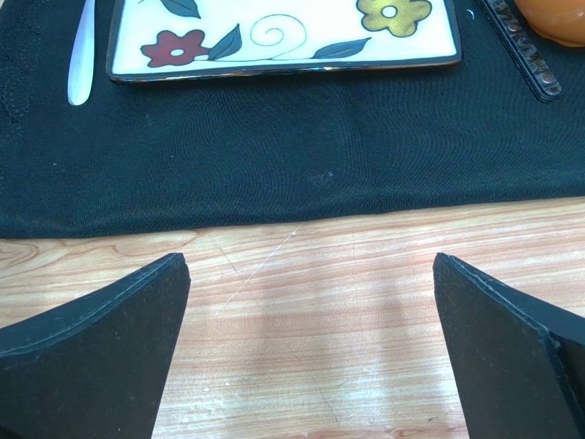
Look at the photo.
Q1. Point (92, 401) is less than 20 centimetres from camera, true?
A1. Yes.

Q2. Point (316, 372) is less than 9 centimetres from camera, true?
A2. No.

Q3. Point (372, 106) is less than 10 centimetres from camera, true?
A3. No.

